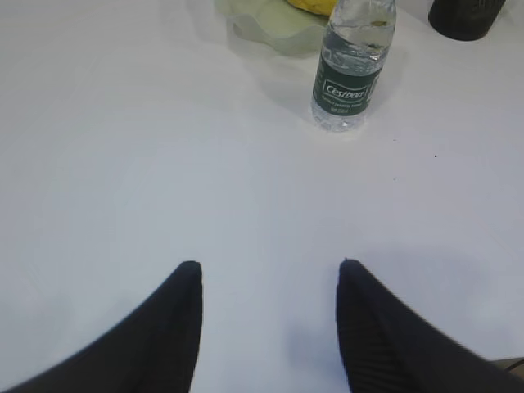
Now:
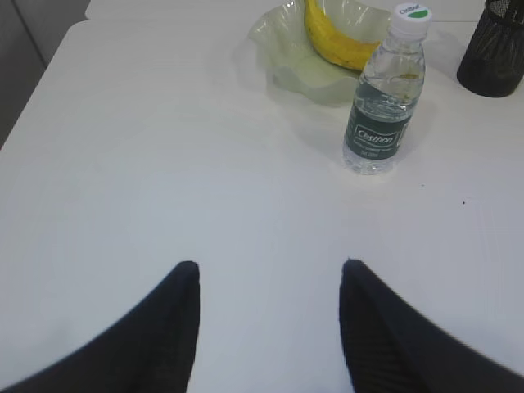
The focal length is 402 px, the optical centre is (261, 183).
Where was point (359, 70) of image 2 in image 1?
[326, 17]
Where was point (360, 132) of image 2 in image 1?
[329, 87]
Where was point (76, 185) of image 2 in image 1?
[21, 159]
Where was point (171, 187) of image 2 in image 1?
[128, 156]
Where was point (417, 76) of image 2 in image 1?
[387, 23]
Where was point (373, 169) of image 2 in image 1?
[344, 125]
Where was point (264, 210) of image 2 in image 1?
[230, 175]
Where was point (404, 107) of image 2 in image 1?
[375, 59]
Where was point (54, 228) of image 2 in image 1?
[0, 208]
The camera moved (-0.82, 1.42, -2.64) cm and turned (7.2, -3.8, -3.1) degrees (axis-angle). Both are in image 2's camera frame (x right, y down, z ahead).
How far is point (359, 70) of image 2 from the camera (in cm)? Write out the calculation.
Match in image 1: (326, 17)
Lens distortion: small
Without the rotation = (326, 17) rotated by (-7.2, 3.8, 3.1) degrees = (358, 76)
Disparity in y = 76 - 70 = 6 px, too small to triangulate
Estimated depth ≈ 57.0 cm
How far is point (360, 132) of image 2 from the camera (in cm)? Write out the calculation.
Match in image 1: (329, 87)
Lens distortion: small
Without the rotation = (329, 87) rotated by (-7.2, 3.8, 3.1) degrees = (359, 143)
Disparity in y = 143 - 132 = 11 px
Pixels from centre = 143 - 183 = -40 px
Depth = (focal length · move down - pixels from centre · move ahead) / disparity = (402 · 1.42 - (-40) · (-2.64)) / 11 = (570.84 - 105.6) / 11 = 465.24 / 11 = 42.3 cm
